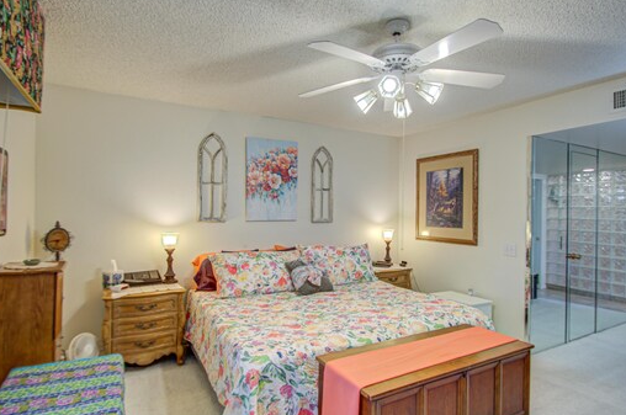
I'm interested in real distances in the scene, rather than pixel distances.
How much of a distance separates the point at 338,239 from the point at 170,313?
7.52 feet

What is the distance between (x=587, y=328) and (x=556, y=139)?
2.31m

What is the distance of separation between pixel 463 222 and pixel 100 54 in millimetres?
3966

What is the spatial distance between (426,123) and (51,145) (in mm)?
4099

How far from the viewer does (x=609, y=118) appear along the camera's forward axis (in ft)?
9.62

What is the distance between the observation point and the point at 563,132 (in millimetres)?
3333

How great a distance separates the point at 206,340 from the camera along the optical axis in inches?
104

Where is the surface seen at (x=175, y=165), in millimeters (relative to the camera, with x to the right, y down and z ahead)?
(-1454, -440, 3704)

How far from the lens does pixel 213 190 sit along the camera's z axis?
3880 millimetres

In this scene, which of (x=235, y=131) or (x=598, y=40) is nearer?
(x=598, y=40)

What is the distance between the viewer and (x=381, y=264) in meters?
4.65

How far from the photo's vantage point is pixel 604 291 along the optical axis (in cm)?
432

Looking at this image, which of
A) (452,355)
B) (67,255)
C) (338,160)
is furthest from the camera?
(338,160)

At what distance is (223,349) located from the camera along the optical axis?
219 centimetres

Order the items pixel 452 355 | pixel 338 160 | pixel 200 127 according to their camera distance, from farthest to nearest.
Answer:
pixel 338 160, pixel 200 127, pixel 452 355

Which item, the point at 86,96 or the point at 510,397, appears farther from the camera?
the point at 86,96

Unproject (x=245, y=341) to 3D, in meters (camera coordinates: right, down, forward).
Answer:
(-0.40, 0.80, 2.04)

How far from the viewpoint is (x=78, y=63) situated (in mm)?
2719

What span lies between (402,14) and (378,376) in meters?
1.97

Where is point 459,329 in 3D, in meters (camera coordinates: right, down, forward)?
(1.05, 0.88, 2.45)

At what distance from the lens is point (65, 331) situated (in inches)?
127

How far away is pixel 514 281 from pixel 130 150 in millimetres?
4173

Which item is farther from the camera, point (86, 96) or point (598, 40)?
point (86, 96)
